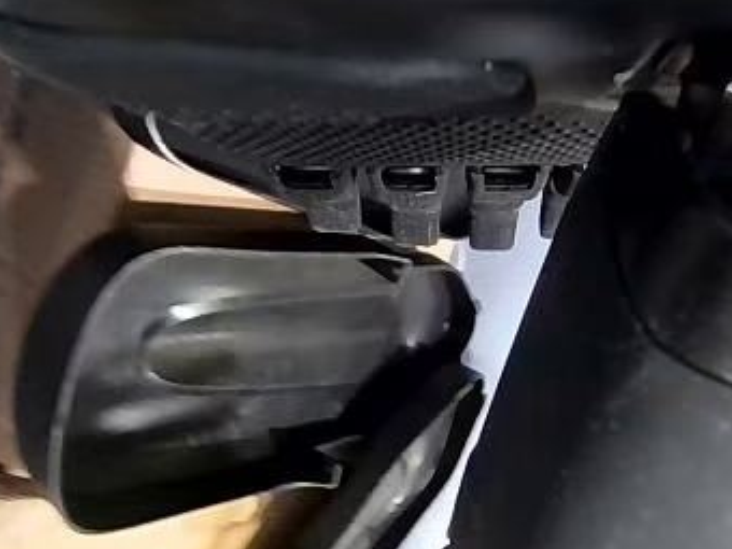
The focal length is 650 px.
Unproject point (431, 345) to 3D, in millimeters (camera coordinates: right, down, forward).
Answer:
(48, 52, 456)

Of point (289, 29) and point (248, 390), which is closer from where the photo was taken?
point (289, 29)

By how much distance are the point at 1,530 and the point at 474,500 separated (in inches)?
11.91

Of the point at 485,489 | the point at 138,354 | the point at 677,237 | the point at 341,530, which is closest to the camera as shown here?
the point at 677,237

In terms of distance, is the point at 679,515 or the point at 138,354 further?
the point at 138,354

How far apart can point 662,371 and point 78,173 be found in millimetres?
288

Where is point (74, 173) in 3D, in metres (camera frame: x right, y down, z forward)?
(-0.120, -0.042, 0.301)

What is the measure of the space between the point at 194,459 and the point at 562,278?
0.327 meters

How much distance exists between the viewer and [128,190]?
11.37 inches

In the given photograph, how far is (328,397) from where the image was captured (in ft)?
1.338

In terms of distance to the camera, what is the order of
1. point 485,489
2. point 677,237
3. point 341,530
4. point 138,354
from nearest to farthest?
point 677,237
point 485,489
point 138,354
point 341,530

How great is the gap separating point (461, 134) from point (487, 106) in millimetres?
34

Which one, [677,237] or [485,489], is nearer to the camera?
[677,237]

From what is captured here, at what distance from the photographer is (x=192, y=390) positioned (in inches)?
13.46

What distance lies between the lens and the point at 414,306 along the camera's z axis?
428 mm

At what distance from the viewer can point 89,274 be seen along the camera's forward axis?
289 millimetres

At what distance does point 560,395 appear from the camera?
2.52 inches

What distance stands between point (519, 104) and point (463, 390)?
402 mm

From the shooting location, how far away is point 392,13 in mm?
58

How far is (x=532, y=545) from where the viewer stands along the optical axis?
0.224ft

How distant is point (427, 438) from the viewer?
438 millimetres

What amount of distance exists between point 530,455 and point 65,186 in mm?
281

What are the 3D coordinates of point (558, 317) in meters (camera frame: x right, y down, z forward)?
(0.020, 0.005, 0.065)
